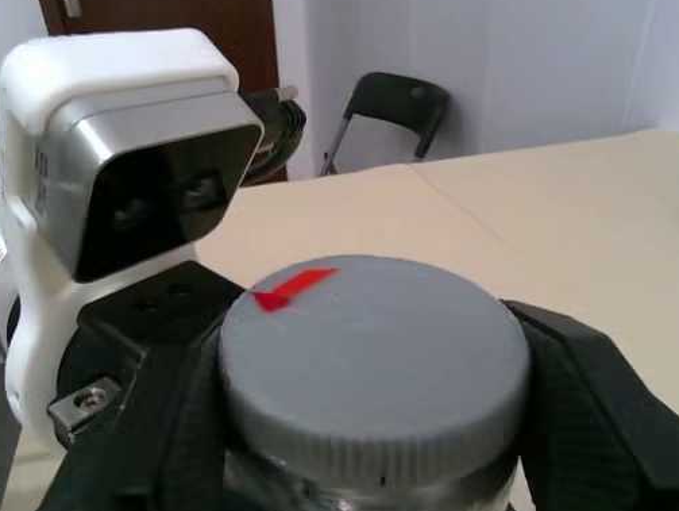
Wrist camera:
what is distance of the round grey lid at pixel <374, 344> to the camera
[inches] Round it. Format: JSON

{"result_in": 3}

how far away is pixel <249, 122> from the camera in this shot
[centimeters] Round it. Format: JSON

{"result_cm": 11}

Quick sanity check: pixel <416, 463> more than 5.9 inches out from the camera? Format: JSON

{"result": false}

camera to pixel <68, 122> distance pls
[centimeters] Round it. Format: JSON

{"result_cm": 9}

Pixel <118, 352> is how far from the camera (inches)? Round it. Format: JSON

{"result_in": 5}

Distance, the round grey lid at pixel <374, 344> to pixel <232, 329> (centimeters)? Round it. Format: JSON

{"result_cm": 2}

